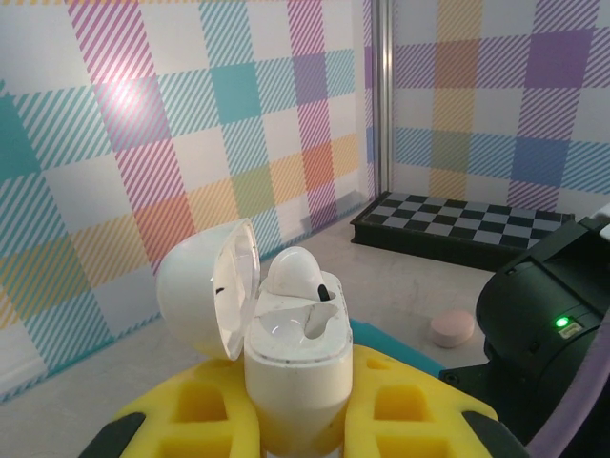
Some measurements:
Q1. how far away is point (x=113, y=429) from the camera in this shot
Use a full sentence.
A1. The camera sees point (x=113, y=429) at a depth of 6.0 centimetres.

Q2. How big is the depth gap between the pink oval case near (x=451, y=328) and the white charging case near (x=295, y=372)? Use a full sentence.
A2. In this image, the pink oval case near (x=451, y=328) is behind the white charging case near (x=295, y=372) by roughly 40.2 centimetres.

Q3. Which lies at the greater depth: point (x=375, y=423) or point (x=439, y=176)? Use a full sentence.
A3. In terms of distance to the camera, between point (x=375, y=423) and point (x=439, y=176) the larger belongs to point (x=439, y=176).

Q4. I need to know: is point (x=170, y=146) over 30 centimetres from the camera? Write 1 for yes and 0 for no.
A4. 1

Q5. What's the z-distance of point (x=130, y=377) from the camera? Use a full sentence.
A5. Point (x=130, y=377) has a depth from the camera of 47.8 centimetres.

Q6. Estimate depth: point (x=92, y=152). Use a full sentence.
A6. The camera's distance to point (x=92, y=152) comes out to 49.2 centimetres.

